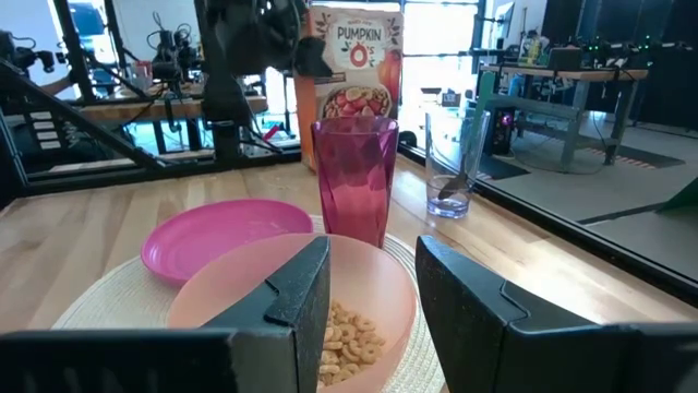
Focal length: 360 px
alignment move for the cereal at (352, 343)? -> 7 millimetres left, 139 millimetres down.
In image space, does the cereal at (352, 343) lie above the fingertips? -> No.
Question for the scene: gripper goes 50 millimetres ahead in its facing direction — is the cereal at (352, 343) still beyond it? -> Yes.
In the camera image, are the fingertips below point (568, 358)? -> No.
